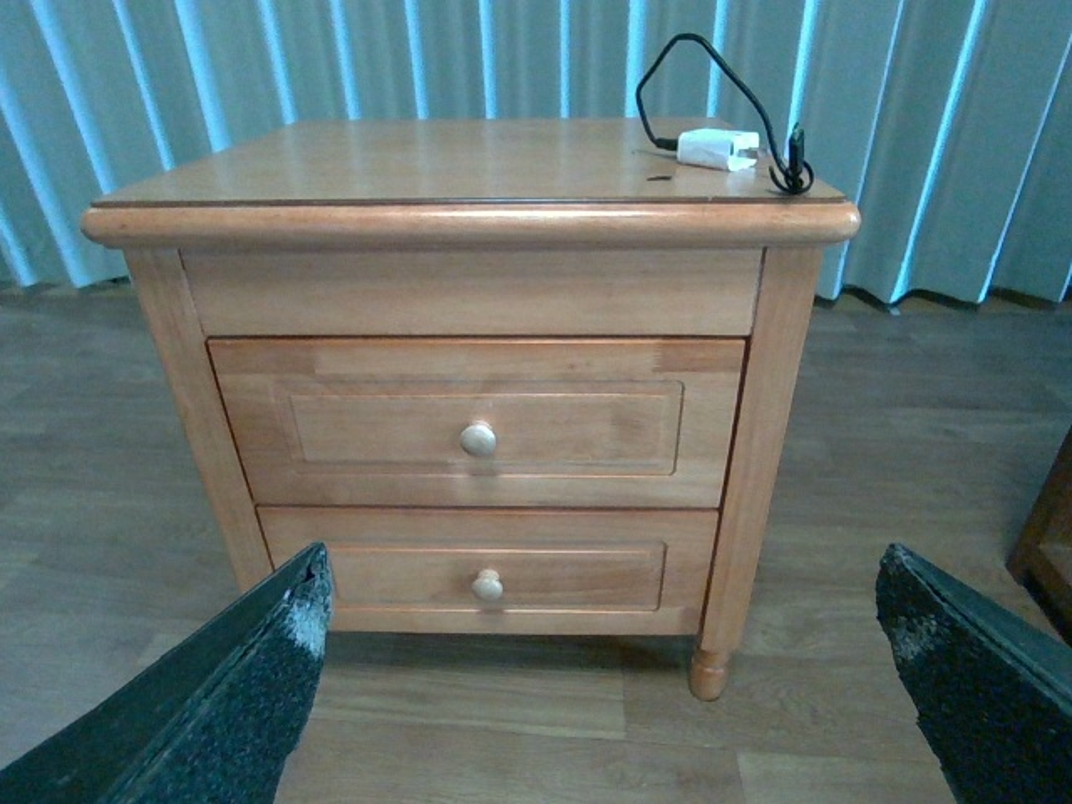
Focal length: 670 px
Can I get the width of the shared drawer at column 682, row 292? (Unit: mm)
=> ~56mm
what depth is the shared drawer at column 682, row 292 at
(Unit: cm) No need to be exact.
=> ~43cm
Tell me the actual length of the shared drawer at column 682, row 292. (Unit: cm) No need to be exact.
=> ~37cm
